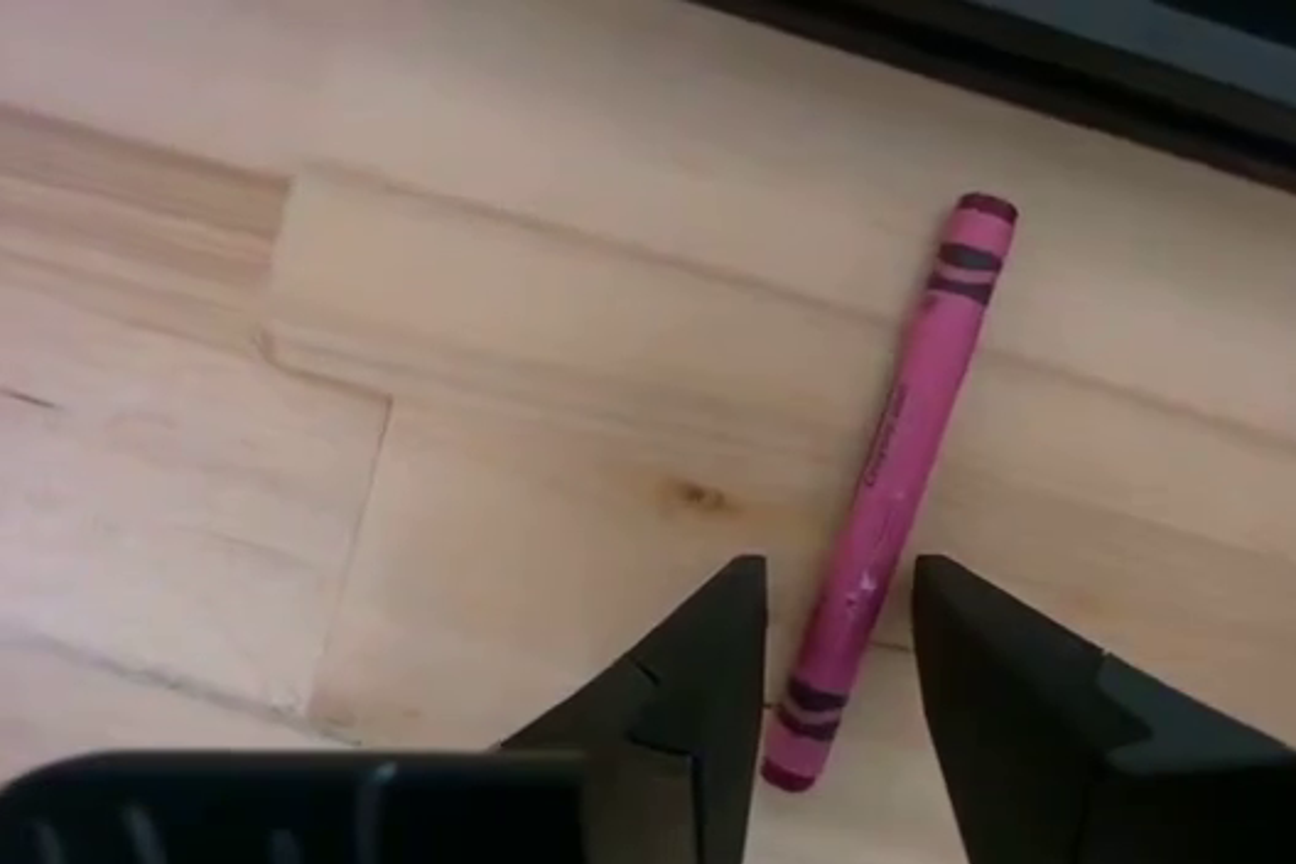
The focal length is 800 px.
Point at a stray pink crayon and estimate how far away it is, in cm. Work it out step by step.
Location: (980, 231)
Opposite edges: (783, 789), (990, 198)
Size in pixels = √((990 − 783)² + (789 − 198)²) = 626 px
True size ≈ 8.3 cm
Distance from the camera = focal length × true size / size in pixels = 800 × 8.3 / 626 = 10.6 cm
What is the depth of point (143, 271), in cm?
10.5
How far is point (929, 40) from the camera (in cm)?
10.1
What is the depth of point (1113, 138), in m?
0.107
